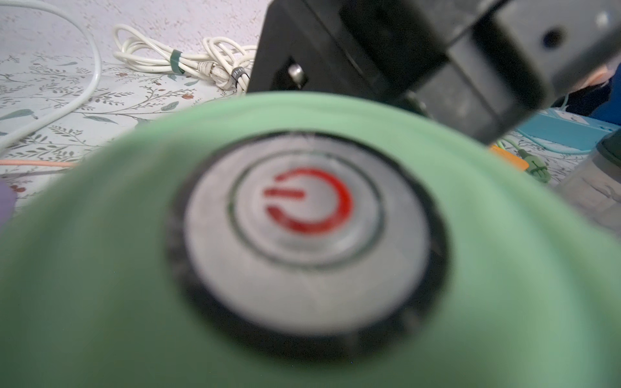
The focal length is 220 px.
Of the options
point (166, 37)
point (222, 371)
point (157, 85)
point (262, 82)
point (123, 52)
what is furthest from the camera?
point (166, 37)

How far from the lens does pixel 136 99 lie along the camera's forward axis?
24.8cm

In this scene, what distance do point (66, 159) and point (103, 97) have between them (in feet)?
0.353

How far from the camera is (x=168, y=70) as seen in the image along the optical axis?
307mm

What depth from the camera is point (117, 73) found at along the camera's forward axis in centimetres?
28.6

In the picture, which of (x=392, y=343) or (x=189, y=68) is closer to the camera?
(x=392, y=343)

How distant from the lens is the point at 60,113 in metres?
0.213

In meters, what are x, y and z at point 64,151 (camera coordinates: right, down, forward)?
(-0.191, -0.032, 0.179)

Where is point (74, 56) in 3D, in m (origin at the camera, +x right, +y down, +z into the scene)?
(-0.314, -0.182, 0.308)

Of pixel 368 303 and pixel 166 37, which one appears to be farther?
pixel 166 37

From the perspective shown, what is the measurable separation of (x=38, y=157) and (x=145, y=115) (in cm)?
8.8

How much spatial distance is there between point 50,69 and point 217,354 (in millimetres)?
418

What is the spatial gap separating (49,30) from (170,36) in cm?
16.9

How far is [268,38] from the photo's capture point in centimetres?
7.1

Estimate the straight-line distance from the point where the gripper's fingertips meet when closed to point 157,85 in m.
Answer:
0.307

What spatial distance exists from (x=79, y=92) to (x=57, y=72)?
0.230ft

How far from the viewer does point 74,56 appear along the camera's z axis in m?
0.308

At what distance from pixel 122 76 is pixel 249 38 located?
256 mm

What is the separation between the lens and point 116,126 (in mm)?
210

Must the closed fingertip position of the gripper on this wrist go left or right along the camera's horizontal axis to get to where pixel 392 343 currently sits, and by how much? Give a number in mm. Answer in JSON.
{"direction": "right", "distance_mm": 17}

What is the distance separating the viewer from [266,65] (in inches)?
2.99

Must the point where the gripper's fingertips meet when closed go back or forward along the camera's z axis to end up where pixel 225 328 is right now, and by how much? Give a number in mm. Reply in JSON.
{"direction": "back", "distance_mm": 57}

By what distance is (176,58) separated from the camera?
30.4 centimetres

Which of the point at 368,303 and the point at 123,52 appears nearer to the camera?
the point at 368,303

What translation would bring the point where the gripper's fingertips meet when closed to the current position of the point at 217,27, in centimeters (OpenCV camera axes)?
(-14.7, -34.5, 31.9)

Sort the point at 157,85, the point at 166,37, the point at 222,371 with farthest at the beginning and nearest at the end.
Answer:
the point at 166,37 → the point at 157,85 → the point at 222,371

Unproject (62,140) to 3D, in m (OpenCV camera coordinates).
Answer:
(-0.202, -0.043, 0.188)
